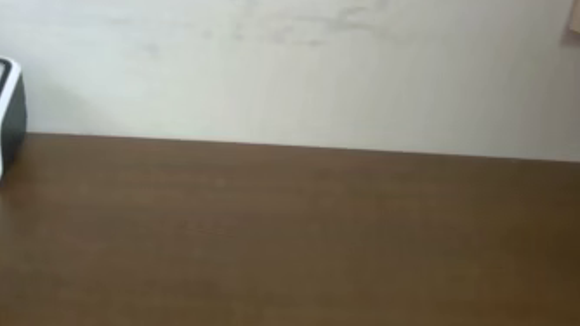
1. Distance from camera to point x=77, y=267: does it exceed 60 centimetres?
No.
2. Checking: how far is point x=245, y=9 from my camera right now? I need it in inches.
~22.5 inches.
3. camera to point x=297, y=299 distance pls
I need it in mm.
~390 millimetres.
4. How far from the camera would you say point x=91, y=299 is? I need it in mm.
~365 millimetres.
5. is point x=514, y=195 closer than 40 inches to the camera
Yes.
